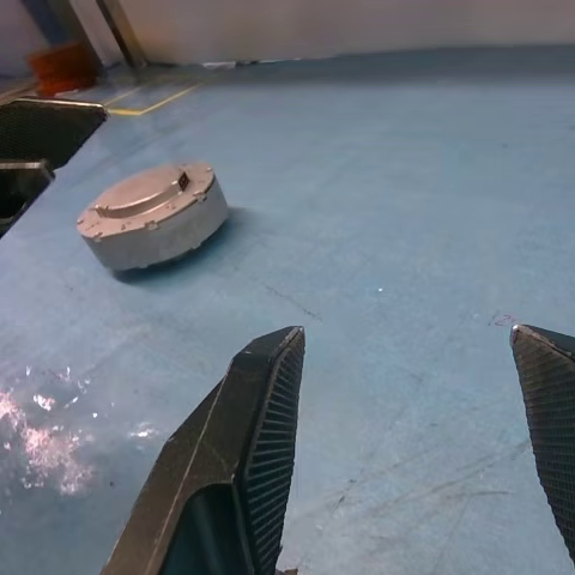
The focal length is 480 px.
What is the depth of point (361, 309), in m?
0.245
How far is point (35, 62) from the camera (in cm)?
88.0
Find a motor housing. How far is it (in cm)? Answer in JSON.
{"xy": [153, 217], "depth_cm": 29.7}
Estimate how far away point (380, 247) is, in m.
0.285
